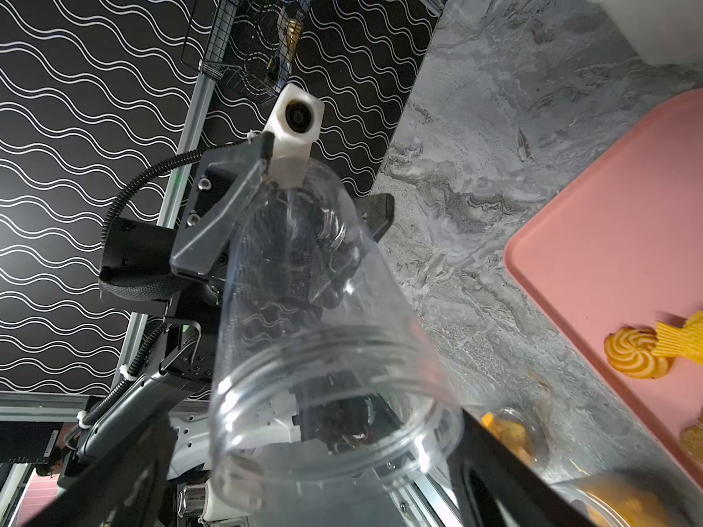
Operator: For alignment with the pink tray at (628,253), what lateral step should the arm take in mm?
Robot: Right by 307 mm
Operator: How far is the swirl from my fingertips in mm?
Robot: ~328 mm
Operator: Determine the axial distance between the fingertips and the pink tray. I need it in mm.
Robot: ~197 mm
